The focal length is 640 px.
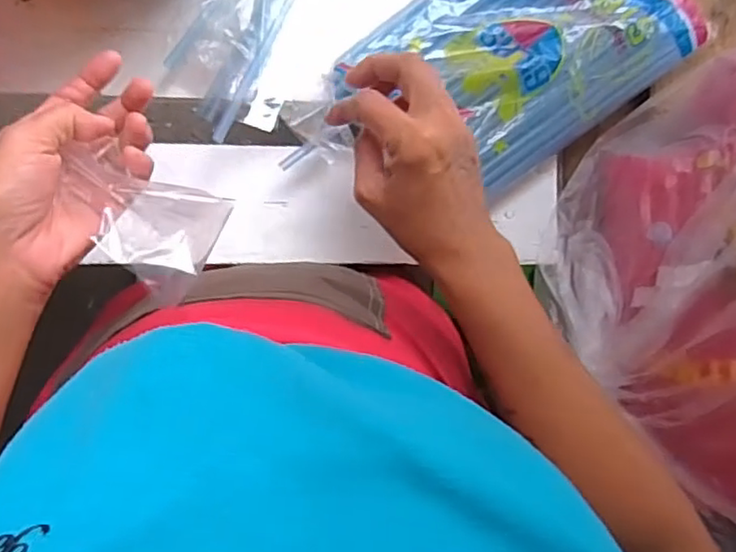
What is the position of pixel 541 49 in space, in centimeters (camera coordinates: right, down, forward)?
(12.7, -16.9, 47.9)

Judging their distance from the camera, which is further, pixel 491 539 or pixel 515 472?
pixel 515 472

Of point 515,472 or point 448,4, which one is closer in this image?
point 515,472

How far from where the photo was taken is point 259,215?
0.492 metres

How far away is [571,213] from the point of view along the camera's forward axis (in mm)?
538

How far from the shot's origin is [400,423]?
0.727 ft

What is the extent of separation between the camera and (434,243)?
0.377m

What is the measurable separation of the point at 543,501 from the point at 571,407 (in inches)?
7.13

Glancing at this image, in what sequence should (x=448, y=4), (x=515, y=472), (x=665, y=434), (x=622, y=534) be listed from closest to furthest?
(x=515, y=472) < (x=622, y=534) < (x=665, y=434) < (x=448, y=4)

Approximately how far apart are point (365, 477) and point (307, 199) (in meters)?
0.324

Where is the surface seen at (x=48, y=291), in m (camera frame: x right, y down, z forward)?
(-0.165, 0.008, 0.315)

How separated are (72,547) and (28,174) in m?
0.198

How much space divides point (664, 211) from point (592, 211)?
0.066 m

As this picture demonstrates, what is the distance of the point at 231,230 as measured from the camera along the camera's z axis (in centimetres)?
49.2

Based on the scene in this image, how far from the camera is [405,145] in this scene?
355 mm

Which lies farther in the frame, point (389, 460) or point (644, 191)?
point (644, 191)

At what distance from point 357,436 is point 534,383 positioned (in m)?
0.195

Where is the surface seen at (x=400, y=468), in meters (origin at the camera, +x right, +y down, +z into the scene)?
(0.010, 0.060, 0.201)

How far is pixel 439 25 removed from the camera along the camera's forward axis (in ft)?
1.569

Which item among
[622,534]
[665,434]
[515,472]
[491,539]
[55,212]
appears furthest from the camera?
[665,434]

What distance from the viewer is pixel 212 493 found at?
188 millimetres

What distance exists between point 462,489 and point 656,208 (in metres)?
0.366

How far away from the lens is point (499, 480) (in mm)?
211
